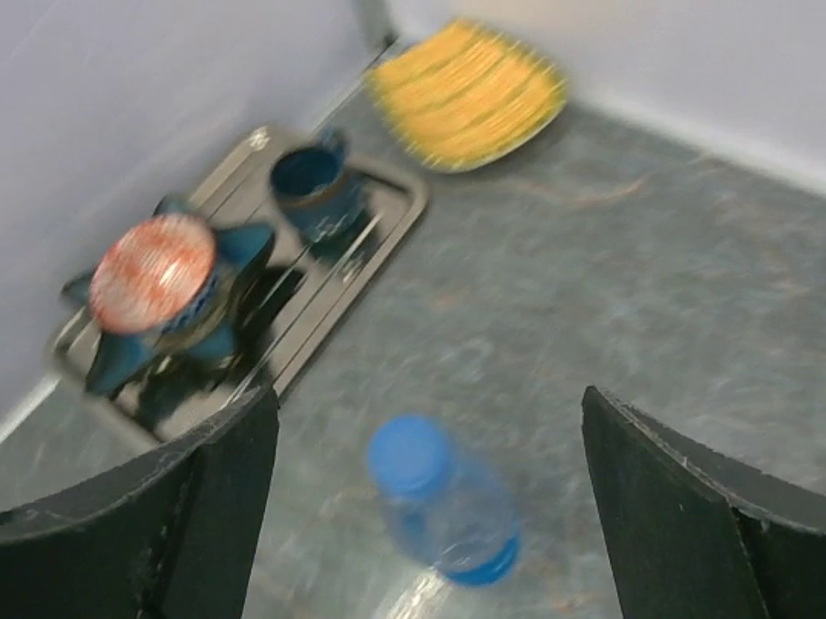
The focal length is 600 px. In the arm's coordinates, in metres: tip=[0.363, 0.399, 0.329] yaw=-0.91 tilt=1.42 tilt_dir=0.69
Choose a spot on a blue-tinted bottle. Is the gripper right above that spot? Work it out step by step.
Blue-tinted bottle: at (446, 503)
Spot straight below the gripper: (513, 571)
Offset right in the picture ≈ -0.018 m
Offset up in the picture ≈ 0.008 m
Picture right, in the arm's axes = (cos(yaw), sin(yaw)) = (cos(-0.91), sin(-0.91)) = (0.614, -0.790)
Picture up, in the arm's axes = (-sin(yaw), cos(yaw)) = (0.790, 0.614)
Move = offset right × picture right + offset up × picture up = -0.018 × (0.614, -0.790) + 0.008 × (0.790, 0.614) = (-0.005, 0.019) m
Target = tip + move = (0.363, 0.399) + (-0.005, 0.019) = (0.358, 0.418) m
Distance to move = √((-0.005)² + 0.019²) = 0.01965 m
Lined up (within 0.02 m)? 0.01965 < 0.02, so yes
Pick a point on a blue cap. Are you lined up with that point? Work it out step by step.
Blue cap: at (408, 452)
Spot straight below the gripper: (513, 571)
Offset right in the picture ≈ -0.027 m
Offset up in the picture ≈ 0.019 m
Picture right, in the arm's axes = (cos(yaw), sin(yaw)) = (cos(-0.91), sin(-0.91)) = (0.614, -0.790)
Picture up, in the arm's axes = (-sin(yaw), cos(yaw)) = (0.790, 0.614)
Move = offset right × picture right + offset up × picture up = -0.027 × (0.614, -0.790) + 0.019 × (0.790, 0.614) = (-0.002, 0.033) m
Target = tip + move = (0.363, 0.399) + (-0.002, 0.033) = (0.361, 0.432) m
Distance to move = √((-0.002)² + 0.033²) = 0.033 m
Lined up (within 0.02 m)? 0.033 ≥ 0.02, so no
